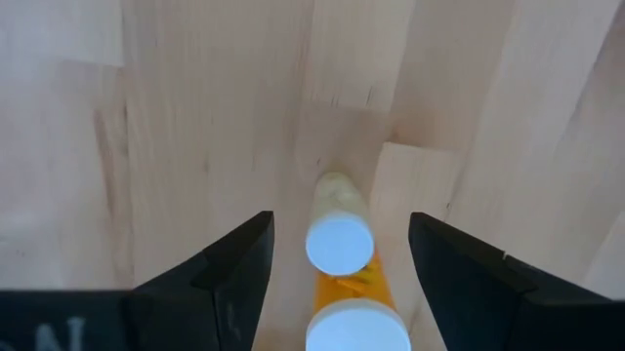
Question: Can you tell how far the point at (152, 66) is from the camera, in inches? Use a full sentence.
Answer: The camera is separated from the point at (152, 66) by 6 in.

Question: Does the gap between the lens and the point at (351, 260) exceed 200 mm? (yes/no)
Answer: no

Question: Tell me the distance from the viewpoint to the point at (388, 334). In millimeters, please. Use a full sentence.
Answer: The range from the camera to the point at (388, 334) is 125 mm.

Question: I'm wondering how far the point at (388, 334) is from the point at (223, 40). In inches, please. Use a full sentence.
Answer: The estimated distance from the point at (388, 334) to the point at (223, 40) is 6 in.

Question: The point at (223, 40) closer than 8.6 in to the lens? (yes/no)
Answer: yes

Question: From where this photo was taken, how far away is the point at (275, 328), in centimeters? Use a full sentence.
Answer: The point at (275, 328) sits 21 cm from the camera.

